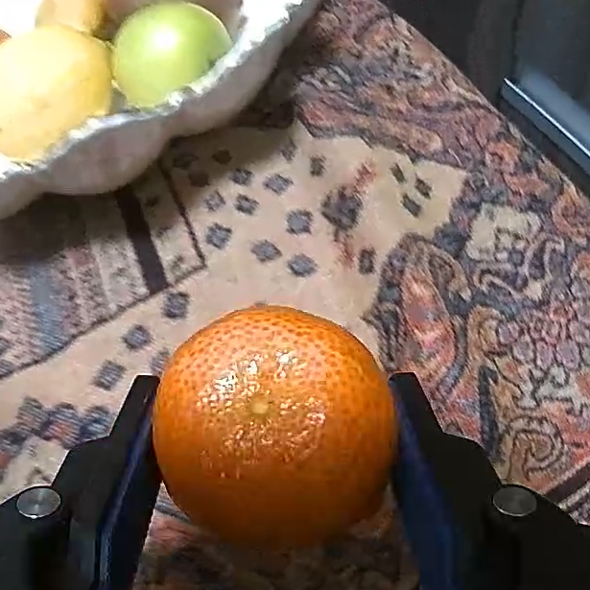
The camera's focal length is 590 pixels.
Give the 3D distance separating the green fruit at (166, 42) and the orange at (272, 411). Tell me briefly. As the crow flies, the green fruit at (166, 42) to the orange at (272, 411) is 6.4 inches.
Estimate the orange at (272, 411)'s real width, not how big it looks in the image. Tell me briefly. To grasp the orange at (272, 411), the gripper must open about 1.6 inches.
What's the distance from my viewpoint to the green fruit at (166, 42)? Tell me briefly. From where the picture was taken, the green fruit at (166, 42) is about 8.4 inches away.
